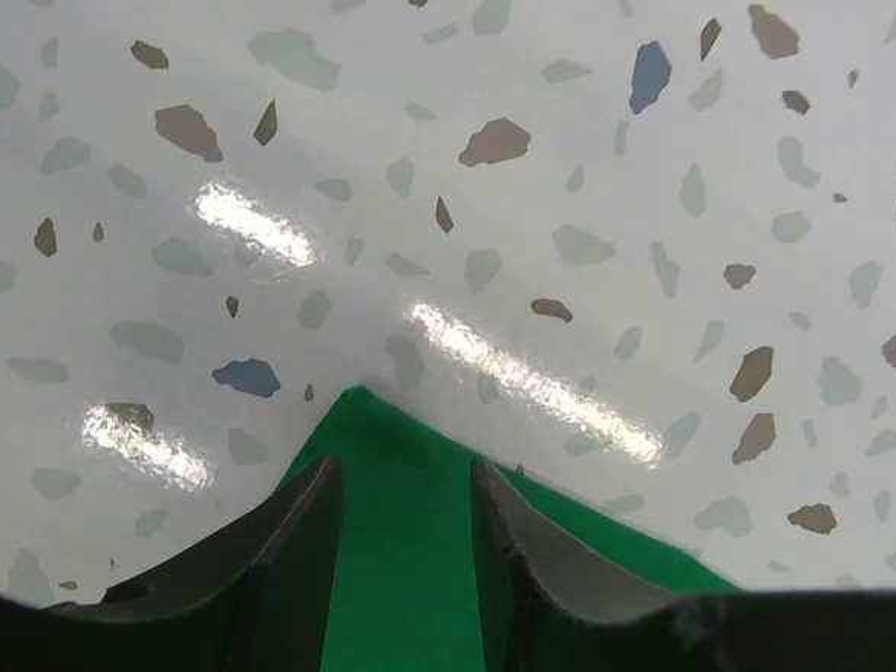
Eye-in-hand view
1. Q: how far are the fingertips from the green fabric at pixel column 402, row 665? Roughly is fine.
Around 89 mm.
